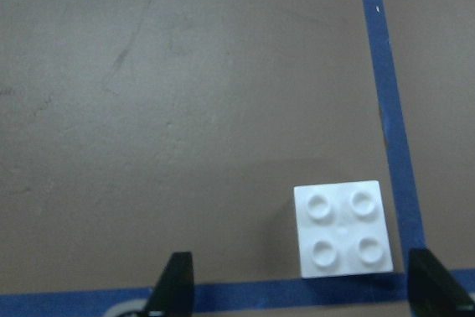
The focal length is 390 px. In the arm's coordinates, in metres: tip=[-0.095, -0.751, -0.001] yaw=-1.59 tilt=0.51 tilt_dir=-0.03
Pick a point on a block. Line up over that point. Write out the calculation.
Block: pixel (343, 238)
Where the gripper would land: (298, 263)
Offset right in the image ≈ 0.014 m
Offset up in the image ≈ 0.007 m
Image right, in the arm's axes = (cos(yaw), sin(yaw)) = (cos(-1.59), sin(-1.59)) = (-0.019, -1.000)
Image up, in the arm's axes = (-sin(yaw), cos(yaw)) = (1.000, -0.019)
Move = offset right × image right + offset up × image up = 0.014 × (-0.019, -1.000) + 0.007 × (1.000, -0.019) = (0.007, -0.014) m
Target = tip + move = (-0.095, -0.751) + (0.007, -0.014) = (-0.088, -0.765) m
Length of the move = √(0.007² + (-0.014)²) = 0.016 m
Lined up before moving (within 0.02 m)? 0.016 < 0.02, so yes
